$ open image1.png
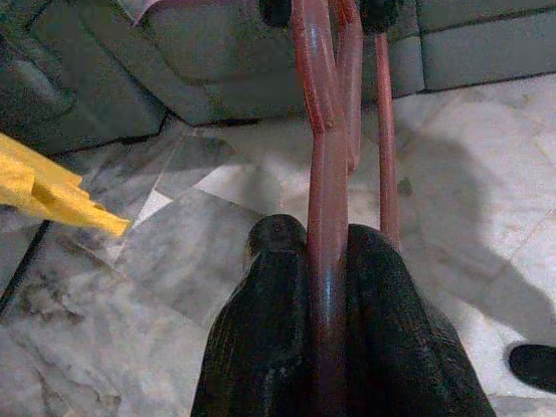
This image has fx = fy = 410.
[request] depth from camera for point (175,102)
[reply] 44.9 inches.
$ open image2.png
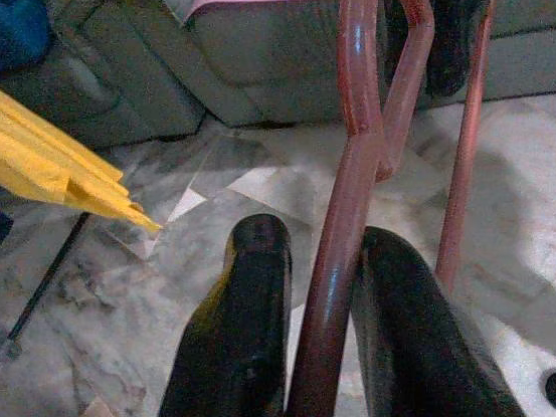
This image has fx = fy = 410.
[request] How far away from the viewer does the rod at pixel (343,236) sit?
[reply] 3.2 inches.
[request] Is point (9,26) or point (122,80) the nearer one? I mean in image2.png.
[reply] Point (9,26).
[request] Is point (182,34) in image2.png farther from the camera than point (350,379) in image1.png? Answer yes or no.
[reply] Yes.
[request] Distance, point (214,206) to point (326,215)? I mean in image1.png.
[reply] 39.4 inches.
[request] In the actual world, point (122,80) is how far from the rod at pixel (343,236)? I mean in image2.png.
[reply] 47.8 inches.
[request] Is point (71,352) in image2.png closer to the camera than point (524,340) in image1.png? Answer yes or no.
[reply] No.
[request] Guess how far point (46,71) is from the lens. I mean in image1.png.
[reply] 42.1 inches.
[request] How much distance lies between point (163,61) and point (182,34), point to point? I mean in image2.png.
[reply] 5.9 inches.
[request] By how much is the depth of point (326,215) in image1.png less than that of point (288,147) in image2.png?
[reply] 41.5 inches.
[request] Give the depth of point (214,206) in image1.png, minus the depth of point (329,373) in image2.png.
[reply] 39.1 inches.
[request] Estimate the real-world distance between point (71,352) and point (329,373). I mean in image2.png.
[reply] 45.6 inches.
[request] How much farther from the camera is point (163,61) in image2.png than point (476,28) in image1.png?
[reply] 10.9 inches.
